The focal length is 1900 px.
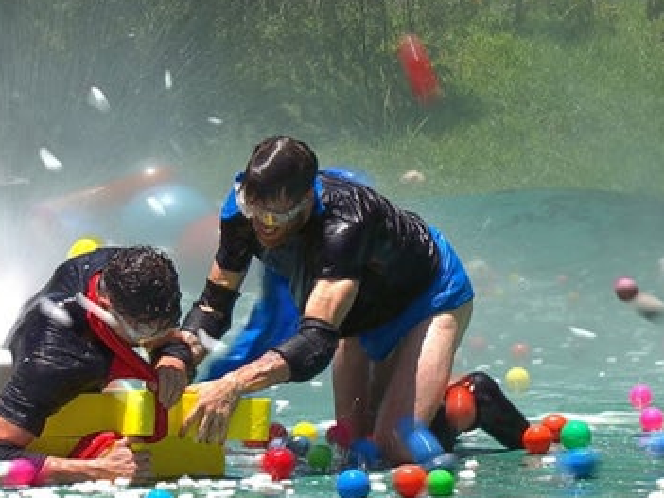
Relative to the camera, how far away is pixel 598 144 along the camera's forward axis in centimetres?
2842

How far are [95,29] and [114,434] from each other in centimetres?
2379

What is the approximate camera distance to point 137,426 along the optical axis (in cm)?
812

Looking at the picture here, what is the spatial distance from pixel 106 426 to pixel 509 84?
22.7m

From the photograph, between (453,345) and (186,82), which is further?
(186,82)

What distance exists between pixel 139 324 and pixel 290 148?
0.94 meters

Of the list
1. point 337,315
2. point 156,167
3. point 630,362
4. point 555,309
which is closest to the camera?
point 337,315

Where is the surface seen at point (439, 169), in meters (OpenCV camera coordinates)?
(1.66, -1.22, 29.22)

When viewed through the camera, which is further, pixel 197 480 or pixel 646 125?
pixel 646 125

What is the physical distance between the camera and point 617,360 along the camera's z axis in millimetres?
14740

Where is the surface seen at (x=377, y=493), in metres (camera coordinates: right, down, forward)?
(0.19, 1.01, 7.85)

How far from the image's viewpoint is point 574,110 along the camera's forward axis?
29.5 metres

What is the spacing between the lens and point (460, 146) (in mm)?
29697

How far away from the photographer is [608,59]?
97.7 ft

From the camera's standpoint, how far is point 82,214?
23371 millimetres

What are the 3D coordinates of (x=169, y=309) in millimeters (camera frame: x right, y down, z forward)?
(-660, 246, 7790)

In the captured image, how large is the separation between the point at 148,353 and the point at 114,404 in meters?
0.28

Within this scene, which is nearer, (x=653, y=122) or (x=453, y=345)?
(x=453, y=345)

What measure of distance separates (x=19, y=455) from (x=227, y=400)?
3.08 feet

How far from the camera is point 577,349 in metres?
15.6

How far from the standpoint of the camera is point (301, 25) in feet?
105

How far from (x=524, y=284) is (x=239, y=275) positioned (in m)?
11.7

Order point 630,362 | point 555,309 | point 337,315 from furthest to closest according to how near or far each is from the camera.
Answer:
point 555,309, point 630,362, point 337,315
